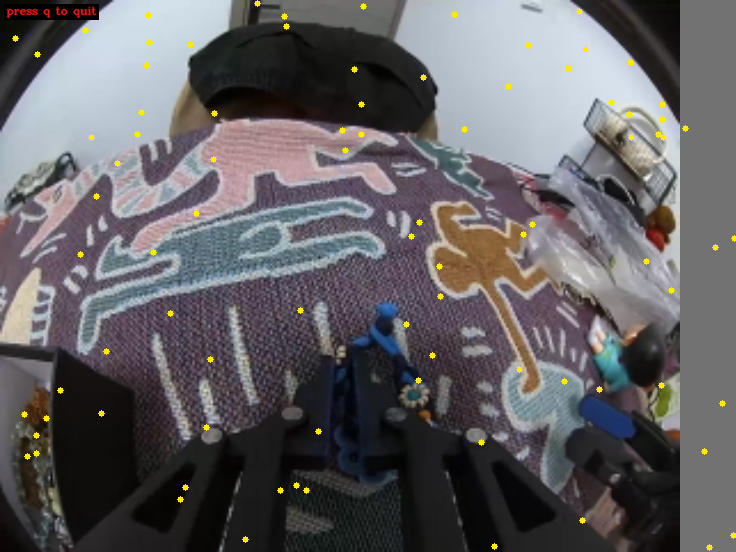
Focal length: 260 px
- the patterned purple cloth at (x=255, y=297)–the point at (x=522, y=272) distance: 0.229 meters
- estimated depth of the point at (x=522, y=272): 0.205 meters
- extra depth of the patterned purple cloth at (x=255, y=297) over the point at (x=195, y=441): 0.084 meters
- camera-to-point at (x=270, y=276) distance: 0.154 meters
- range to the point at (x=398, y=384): 0.124 meters
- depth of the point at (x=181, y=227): 0.163 meters
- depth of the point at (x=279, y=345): 0.132 meters
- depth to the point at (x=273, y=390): 0.118 meters
